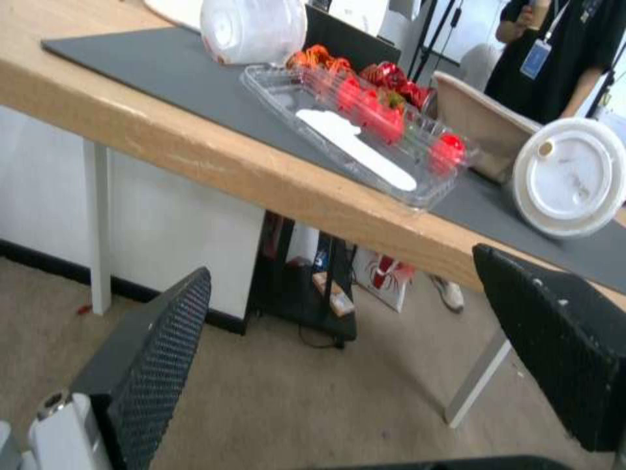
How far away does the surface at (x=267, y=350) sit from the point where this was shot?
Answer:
The camera sees the surface at (x=267, y=350) at a depth of 107.1cm.
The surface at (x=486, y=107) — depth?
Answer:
Relative to the camera, the surface at (x=486, y=107) sits at a depth of 37.0cm.
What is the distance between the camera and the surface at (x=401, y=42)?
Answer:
The surface at (x=401, y=42) sits 254.8cm from the camera.
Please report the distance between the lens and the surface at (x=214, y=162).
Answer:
The surface at (x=214, y=162) lies at roughly 19.1cm from the camera.
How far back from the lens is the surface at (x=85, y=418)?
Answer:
As far as I can tell, the surface at (x=85, y=418) is 6.3cm from the camera.
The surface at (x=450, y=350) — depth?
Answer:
The camera sees the surface at (x=450, y=350) at a depth of 143.3cm.
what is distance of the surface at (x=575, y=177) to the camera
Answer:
Along the camera's viewing axis, the surface at (x=575, y=177) is 28.1cm out.
